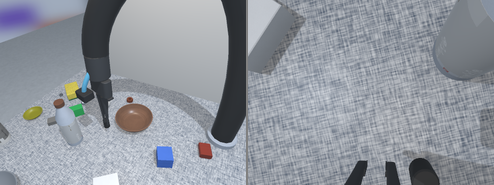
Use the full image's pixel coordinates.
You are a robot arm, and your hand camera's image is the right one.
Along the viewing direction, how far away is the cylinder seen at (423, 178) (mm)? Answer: About 150 mm
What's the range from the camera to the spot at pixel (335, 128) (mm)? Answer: About 205 mm
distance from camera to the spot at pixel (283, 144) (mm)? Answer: About 212 mm
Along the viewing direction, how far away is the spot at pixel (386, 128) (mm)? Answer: About 197 mm
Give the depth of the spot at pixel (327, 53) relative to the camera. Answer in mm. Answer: About 214 mm
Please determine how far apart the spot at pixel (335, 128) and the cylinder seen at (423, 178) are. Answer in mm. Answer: About 103 mm
